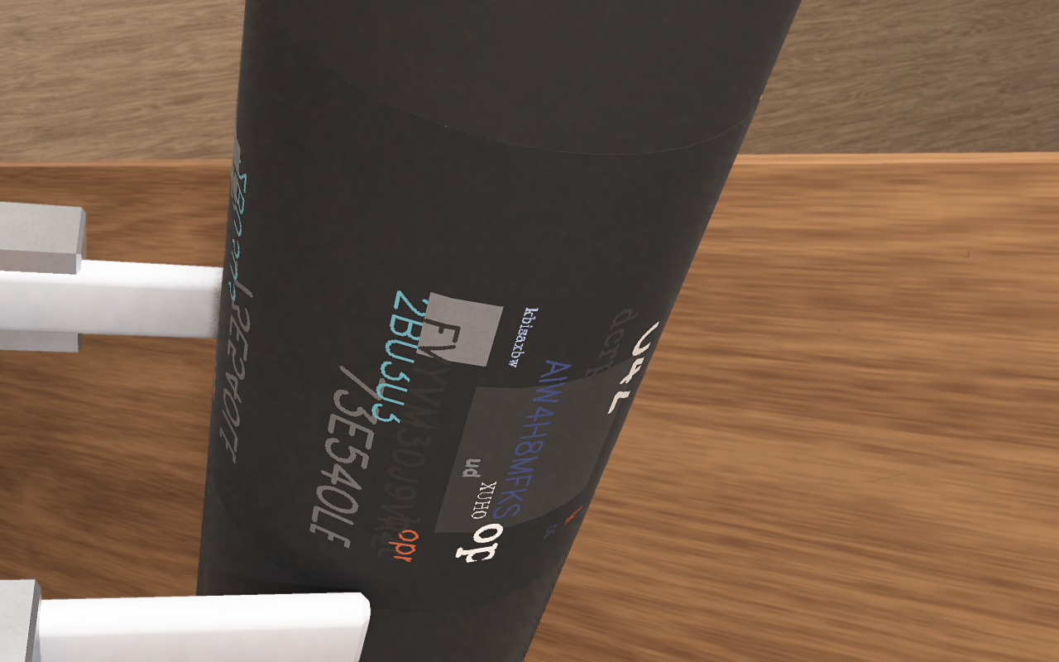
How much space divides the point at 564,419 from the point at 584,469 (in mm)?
24

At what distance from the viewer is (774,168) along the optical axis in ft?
1.509

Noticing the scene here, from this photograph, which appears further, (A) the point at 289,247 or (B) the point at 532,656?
(B) the point at 532,656

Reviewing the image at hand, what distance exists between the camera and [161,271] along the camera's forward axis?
0.285 m

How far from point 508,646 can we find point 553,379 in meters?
0.095

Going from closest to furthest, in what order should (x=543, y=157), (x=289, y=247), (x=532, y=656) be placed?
(x=543, y=157), (x=289, y=247), (x=532, y=656)

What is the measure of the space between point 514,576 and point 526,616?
2.6 cm

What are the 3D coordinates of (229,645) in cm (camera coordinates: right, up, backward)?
(-5.7, -6.0, -22.6)

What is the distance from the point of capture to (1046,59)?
305.5 centimetres

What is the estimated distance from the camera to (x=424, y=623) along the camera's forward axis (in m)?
0.247

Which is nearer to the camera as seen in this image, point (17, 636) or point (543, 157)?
point (543, 157)

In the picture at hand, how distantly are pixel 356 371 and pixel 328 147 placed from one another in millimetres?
41

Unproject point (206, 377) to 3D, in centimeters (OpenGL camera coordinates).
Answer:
(-19.4, -2.8, -71.5)

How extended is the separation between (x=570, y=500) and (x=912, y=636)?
11.95 inches

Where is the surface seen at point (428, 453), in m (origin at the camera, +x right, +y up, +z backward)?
(-0.018, -0.022, -0.211)

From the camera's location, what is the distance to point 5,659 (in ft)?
0.654

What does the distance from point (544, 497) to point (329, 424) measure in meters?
0.046

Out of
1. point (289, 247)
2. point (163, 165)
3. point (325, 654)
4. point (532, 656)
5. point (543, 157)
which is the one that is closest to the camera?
point (543, 157)

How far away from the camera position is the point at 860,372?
1.526 feet

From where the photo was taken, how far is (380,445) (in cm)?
21.0

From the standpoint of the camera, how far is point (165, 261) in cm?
70.4

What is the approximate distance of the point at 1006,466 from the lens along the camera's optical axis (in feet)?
1.451
